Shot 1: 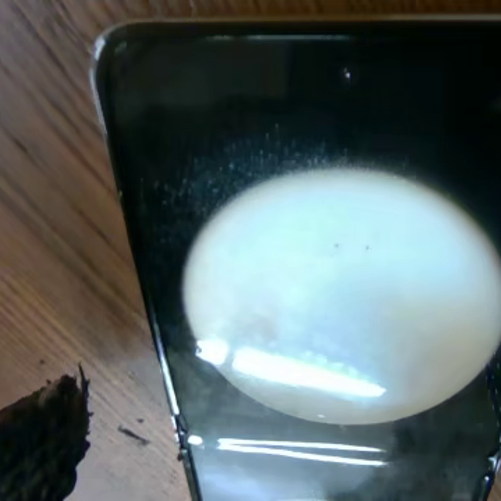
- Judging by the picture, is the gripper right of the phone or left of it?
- left
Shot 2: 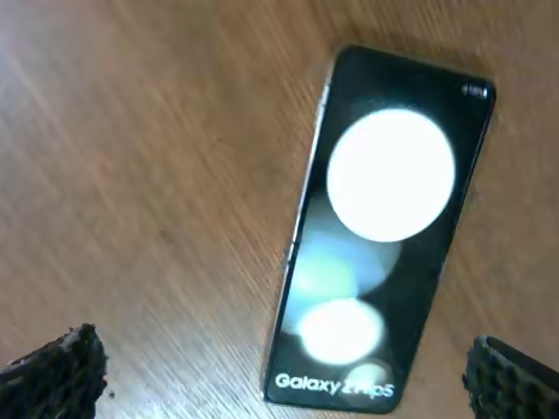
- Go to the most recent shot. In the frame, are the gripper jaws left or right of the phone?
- left
